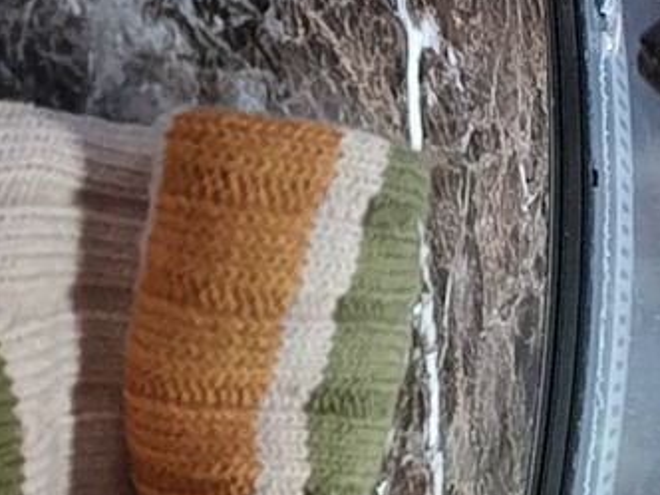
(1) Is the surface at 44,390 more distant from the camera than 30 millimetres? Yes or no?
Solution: yes
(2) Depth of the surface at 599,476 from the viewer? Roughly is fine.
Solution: 292 millimetres
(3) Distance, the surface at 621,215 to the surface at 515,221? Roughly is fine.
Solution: 134 millimetres
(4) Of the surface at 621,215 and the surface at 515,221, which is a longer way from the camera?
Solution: the surface at 621,215
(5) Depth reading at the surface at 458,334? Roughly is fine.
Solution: 177 millimetres
